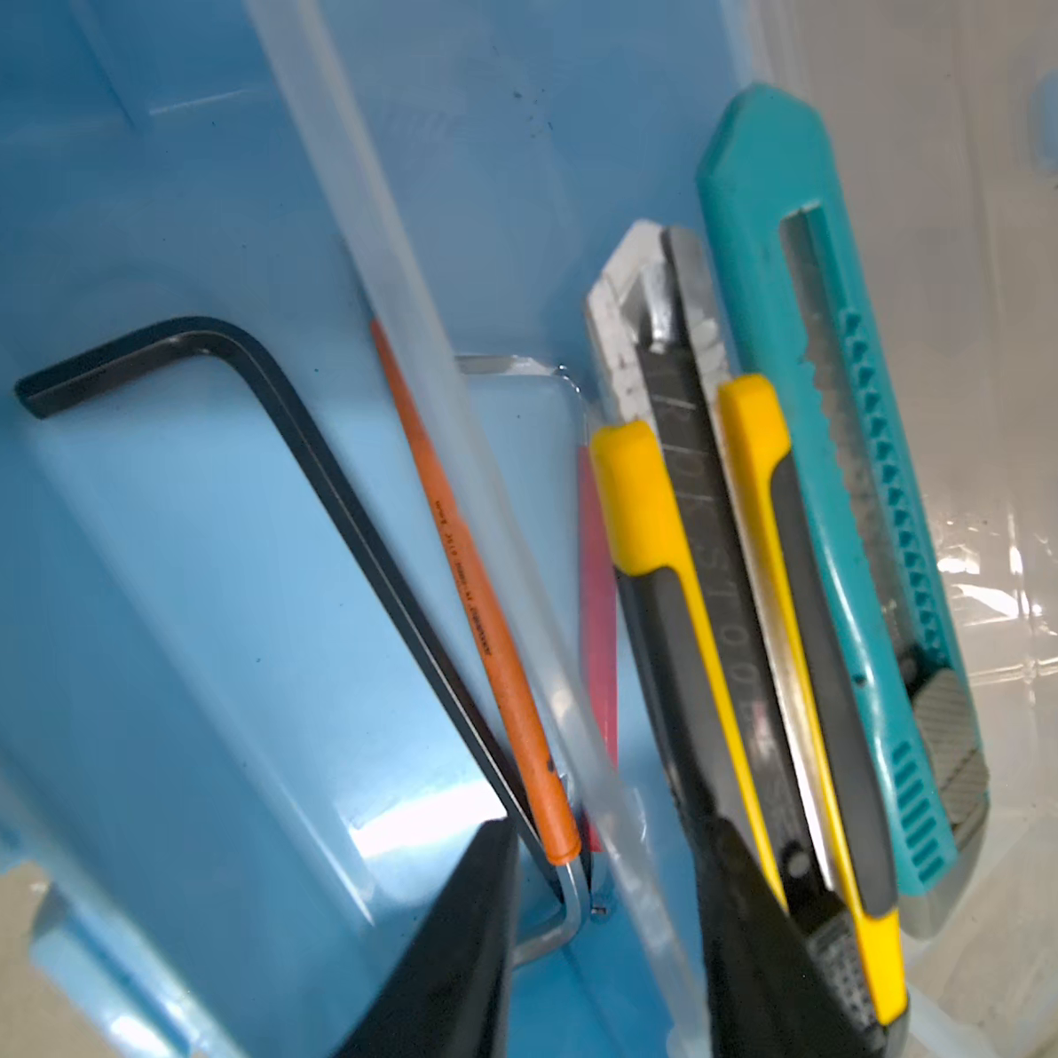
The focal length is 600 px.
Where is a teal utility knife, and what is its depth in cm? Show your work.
Location: (777, 219)
Endpoints: (743, 91), (943, 874)
Apparent size = √((943 − 743)² + (874 − 91)²) = 808 px
Actual size ≈ 14.7 cm
Depth = focal length × actual size ÷ apparent size = 600 × 14.7 ÷ 808 = 10.9 cm
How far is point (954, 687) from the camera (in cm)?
13.2
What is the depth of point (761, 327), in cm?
10.5
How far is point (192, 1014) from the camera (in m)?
0.10
